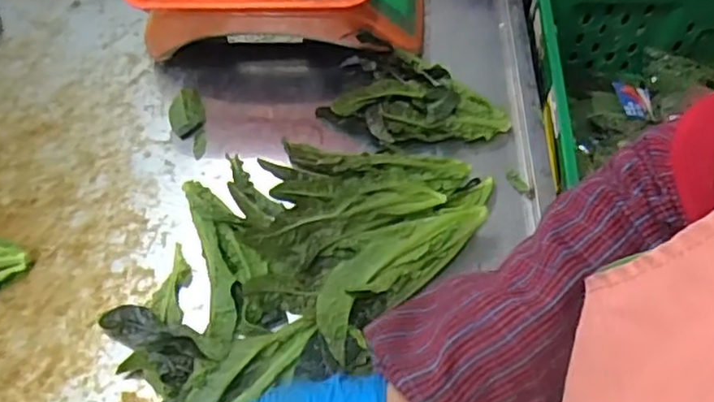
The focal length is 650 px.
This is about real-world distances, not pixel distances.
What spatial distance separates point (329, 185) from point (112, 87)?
296 millimetres

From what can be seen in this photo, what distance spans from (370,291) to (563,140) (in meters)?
0.252

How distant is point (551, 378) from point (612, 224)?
0.094m

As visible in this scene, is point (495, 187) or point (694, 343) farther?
point (495, 187)

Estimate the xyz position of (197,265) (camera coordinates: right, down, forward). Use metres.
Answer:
(-0.141, 0.057, 0.598)

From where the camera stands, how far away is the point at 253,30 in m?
0.655

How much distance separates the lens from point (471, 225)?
562 mm

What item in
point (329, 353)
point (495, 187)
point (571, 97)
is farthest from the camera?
point (571, 97)

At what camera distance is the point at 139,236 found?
61.8 centimetres

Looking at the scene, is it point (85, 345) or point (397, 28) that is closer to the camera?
point (85, 345)

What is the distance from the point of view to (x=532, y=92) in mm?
647

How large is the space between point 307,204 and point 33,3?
465mm

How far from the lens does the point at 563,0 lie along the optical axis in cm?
71.6

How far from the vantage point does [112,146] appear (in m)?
0.665

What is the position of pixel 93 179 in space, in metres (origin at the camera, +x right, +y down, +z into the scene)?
(-0.252, -0.022, 0.650)

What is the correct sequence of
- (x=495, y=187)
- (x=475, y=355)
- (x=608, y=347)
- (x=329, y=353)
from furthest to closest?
(x=495, y=187) → (x=329, y=353) → (x=475, y=355) → (x=608, y=347)

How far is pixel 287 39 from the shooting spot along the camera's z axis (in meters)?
0.686

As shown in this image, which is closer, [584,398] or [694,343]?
[694,343]

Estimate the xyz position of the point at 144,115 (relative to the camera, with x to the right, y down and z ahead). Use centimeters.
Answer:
(-21.7, -8.9, 68.5)

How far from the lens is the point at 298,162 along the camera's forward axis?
0.609m

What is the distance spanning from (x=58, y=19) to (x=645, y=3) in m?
0.678

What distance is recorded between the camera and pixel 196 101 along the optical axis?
69.2cm

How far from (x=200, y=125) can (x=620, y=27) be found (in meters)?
0.511
